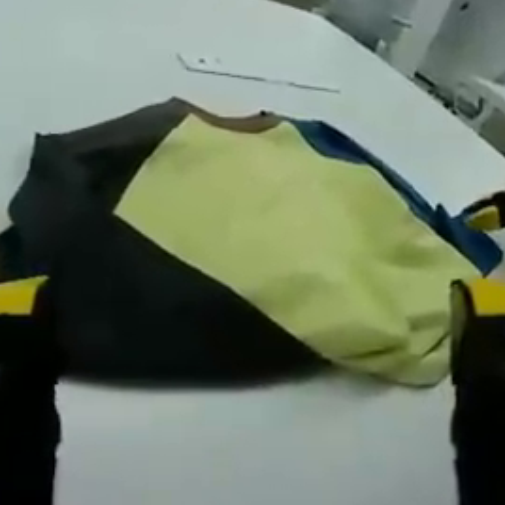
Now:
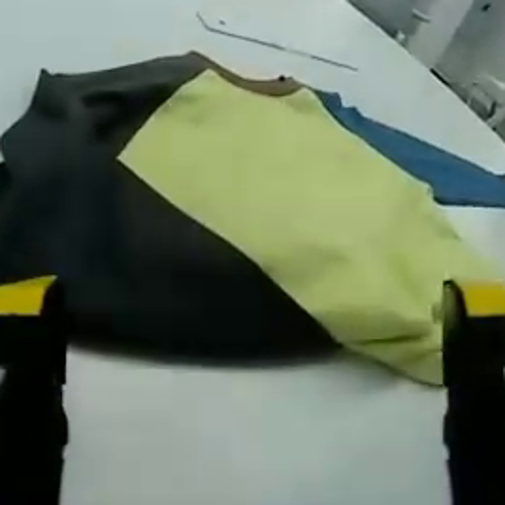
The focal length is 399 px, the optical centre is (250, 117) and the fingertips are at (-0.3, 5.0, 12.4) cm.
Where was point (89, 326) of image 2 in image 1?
[86, 361]
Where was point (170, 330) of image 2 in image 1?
[169, 361]
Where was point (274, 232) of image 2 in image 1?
[259, 266]
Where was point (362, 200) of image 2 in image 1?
[343, 225]
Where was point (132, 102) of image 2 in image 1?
[122, 156]
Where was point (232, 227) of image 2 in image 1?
[220, 265]
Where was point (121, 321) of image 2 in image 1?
[117, 354]
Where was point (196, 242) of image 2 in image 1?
[187, 282]
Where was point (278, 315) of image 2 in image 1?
[266, 342]
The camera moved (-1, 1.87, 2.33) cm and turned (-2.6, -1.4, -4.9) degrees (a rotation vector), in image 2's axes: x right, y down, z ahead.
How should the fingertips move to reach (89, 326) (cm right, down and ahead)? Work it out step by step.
Match in image 1: (86, 361)
Lens distortion: too large to triangulate
Depth ~ 14.0 cm
Right of the camera ~ -6.7 cm
Down from the camera ~ 8.7 cm
From the fingertips = (right, down, depth) - fingertips = (-6.7, 8.7, 14.0) - (-0.3, 5.0, 12.4) = (-6.4, 3.7, 1.6) cm
Between the fingers? no
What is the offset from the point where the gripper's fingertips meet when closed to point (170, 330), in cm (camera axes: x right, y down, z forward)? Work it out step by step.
Match in image 1: (169, 361)
Lens distortion: too large to triangulate
Depth ~ 15.3 cm
Right of the camera ~ -3.5 cm
Down from the camera ~ 9.3 cm
From the fingertips = (right, down, depth) - fingertips = (-3.5, 9.3, 15.3) - (-0.3, 5.0, 12.4) = (-3.2, 4.3, 2.9) cm
Between the fingers? no
